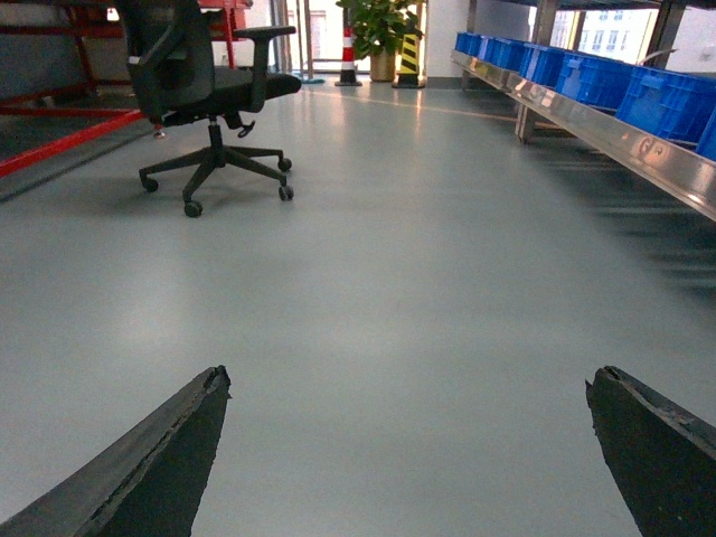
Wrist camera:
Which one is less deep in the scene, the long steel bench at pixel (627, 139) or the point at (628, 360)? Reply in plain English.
Between the point at (628, 360) and the long steel bench at pixel (627, 139), the nearer to the camera turns out to be the point at (628, 360).
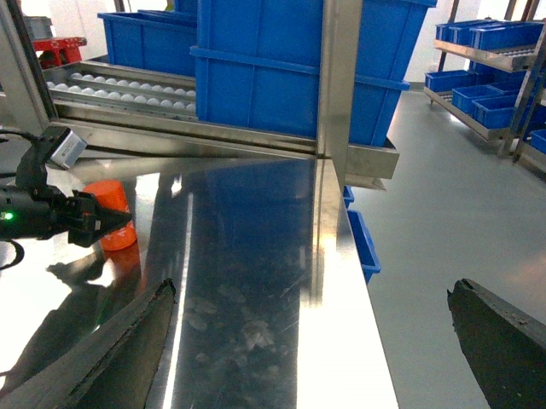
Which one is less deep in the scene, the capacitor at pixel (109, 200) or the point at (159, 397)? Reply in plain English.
Between the point at (159, 397) and the capacitor at pixel (109, 200), the nearer to the camera turns out to be the point at (159, 397).
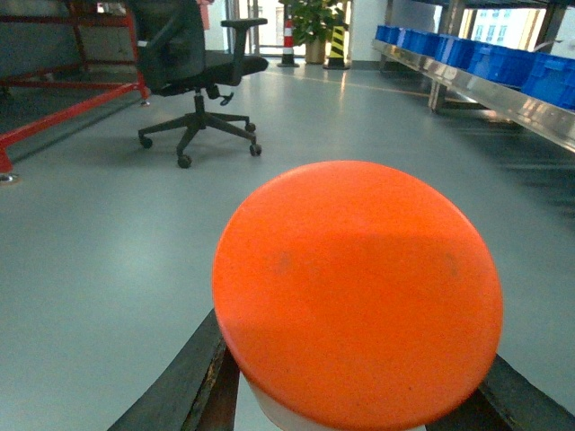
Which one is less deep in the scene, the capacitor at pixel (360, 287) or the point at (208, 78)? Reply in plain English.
Between the point at (208, 78) and the capacitor at pixel (360, 287), the nearer to the camera turns out to be the capacitor at pixel (360, 287).
